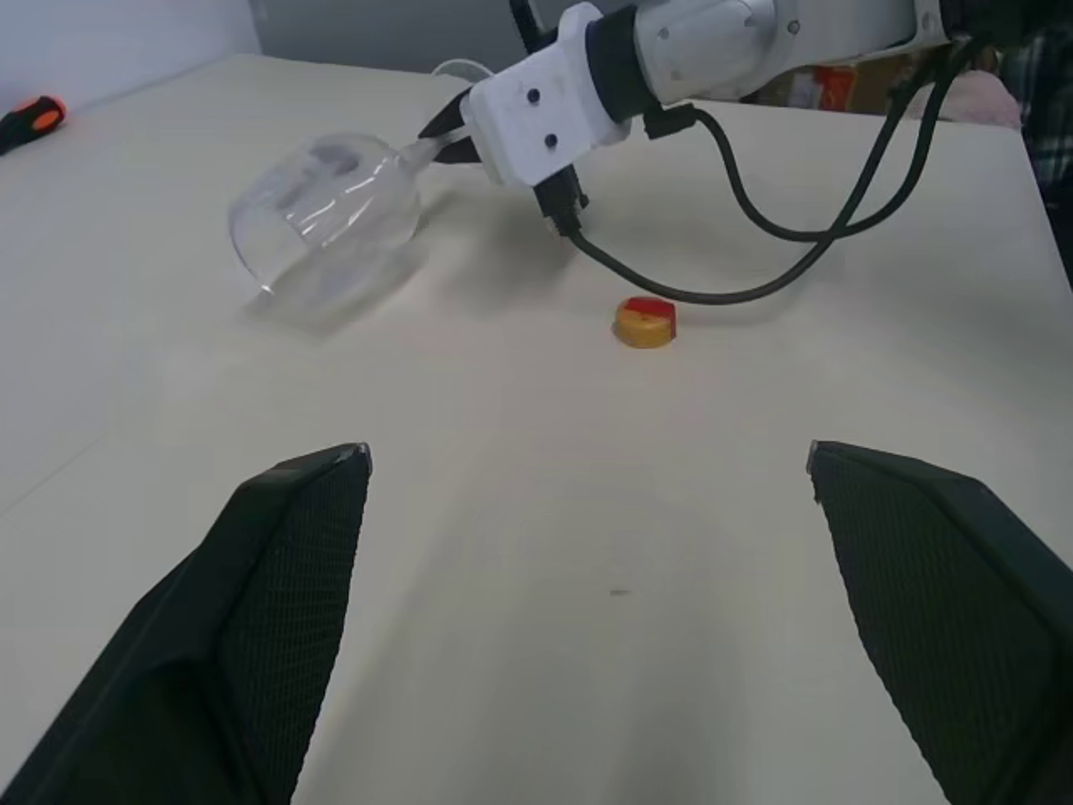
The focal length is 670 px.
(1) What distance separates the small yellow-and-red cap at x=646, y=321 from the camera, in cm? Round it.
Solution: I'd say 31 cm.
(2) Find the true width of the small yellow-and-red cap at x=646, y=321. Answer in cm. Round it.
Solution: Somewhere near 3 cm.
